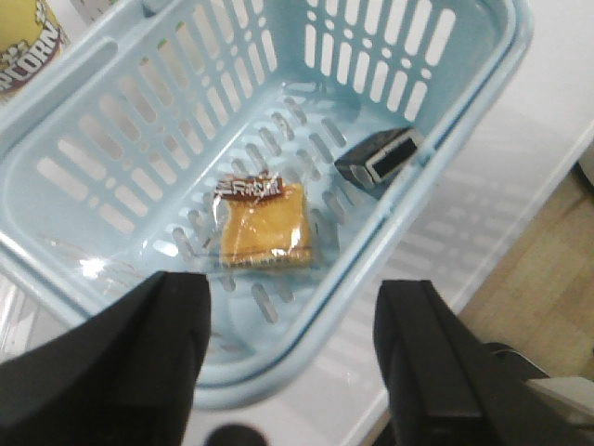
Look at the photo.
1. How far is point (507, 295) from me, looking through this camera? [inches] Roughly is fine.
45 inches.
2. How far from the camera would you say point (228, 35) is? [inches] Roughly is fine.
15 inches.
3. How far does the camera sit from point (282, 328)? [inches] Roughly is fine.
15 inches.
